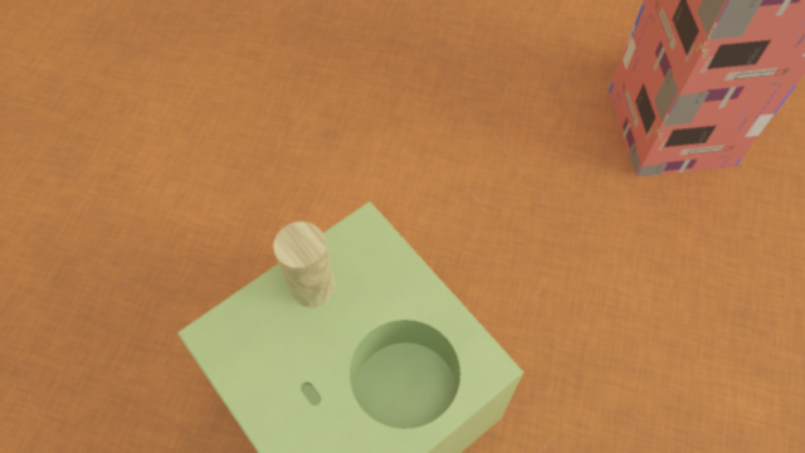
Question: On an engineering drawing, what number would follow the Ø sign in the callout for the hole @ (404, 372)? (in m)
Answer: 0.04

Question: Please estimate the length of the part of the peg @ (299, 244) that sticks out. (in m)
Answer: 0.03

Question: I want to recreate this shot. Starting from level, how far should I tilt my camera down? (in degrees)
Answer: 62

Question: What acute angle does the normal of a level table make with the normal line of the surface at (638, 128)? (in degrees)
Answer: 90

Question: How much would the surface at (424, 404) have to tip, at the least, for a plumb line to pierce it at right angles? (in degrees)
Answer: 0

